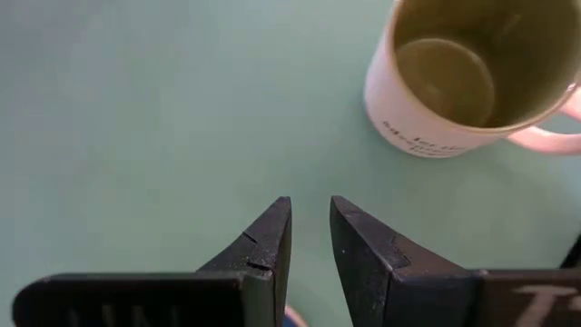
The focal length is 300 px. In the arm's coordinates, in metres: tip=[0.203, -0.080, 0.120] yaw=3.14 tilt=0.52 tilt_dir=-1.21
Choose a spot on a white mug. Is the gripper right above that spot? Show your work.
White mug: pixel (473, 74)
Going straight down, the gripper lands at: (336, 207)
Gap right in the picture ~ 0.107 m
Gap up in the picture ~ 0.102 m
Picture right, in the arm's axes = (cos(yaw), sin(yaw)) = (cos(3.14), sin(3.14)) = (-1.000, 0.002)
Picture up, in the arm's axes = (-sin(yaw), cos(yaw)) = (-0.002, -1.000)
Move = gap right * picture right + gap up * picture up = 0.107 * (-1.000, 0.002) + 0.102 * (-0.002, -1.000) = (-0.107, -0.102) m
New position = tip + move = (0.203, -0.080) + (-0.107, -0.102) = (0.096, -0.182) m
Distance to move = sqrt((-0.107)**2 + (-0.102)**2) = 0.148 m
Lined up (within 0.02 m)? 0.148 >= 0.02, so no
